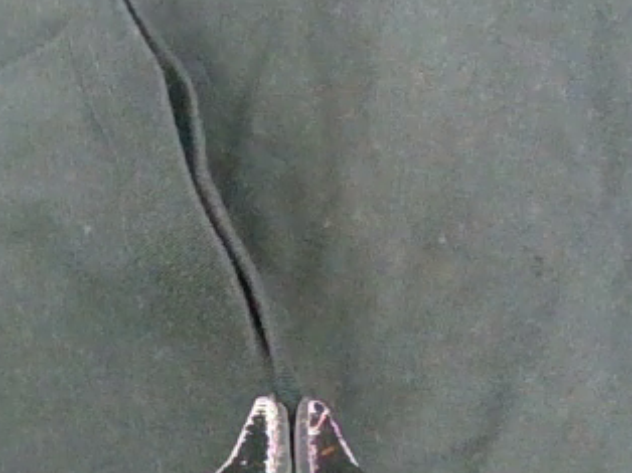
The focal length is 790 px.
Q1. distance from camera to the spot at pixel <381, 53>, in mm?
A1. 202 millimeters.

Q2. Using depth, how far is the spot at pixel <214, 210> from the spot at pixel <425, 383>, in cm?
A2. 6.6 centimeters.

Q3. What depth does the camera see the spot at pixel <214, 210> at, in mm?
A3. 190 millimeters.

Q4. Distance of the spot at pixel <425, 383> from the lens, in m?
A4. 0.190 meters.

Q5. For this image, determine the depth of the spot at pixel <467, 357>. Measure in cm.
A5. 19.1 centimeters.

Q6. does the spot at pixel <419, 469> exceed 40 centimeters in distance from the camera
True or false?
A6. False.

